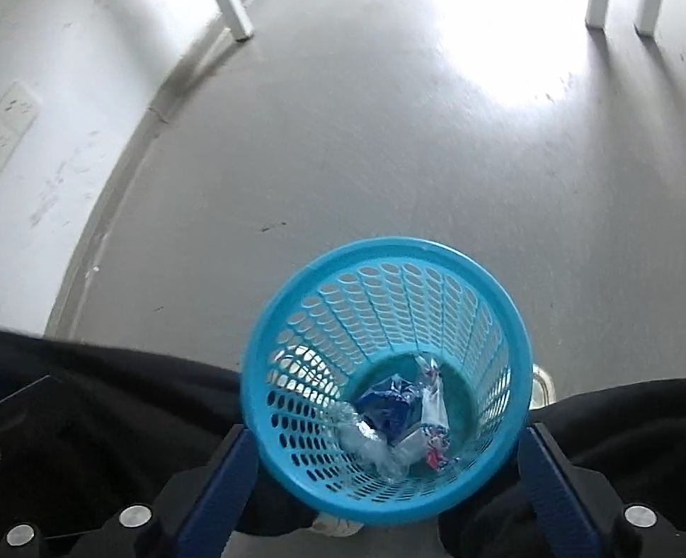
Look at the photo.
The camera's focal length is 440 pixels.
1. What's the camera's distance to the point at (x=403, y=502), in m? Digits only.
0.333
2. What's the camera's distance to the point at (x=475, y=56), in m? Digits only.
0.902
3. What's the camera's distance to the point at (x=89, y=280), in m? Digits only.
0.880
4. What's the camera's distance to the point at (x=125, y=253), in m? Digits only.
0.892
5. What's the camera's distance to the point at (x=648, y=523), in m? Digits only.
0.056
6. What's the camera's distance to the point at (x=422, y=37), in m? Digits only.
0.981
